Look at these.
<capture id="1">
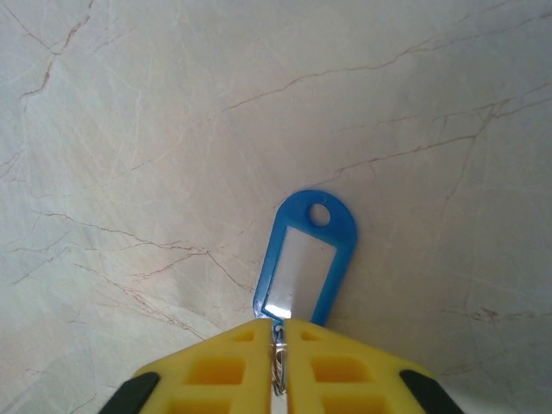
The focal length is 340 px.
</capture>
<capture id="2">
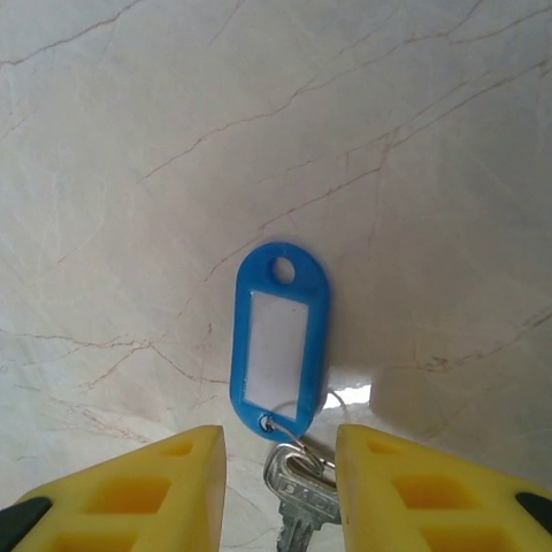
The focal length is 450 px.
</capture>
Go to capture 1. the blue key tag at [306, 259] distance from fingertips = 2 cm.
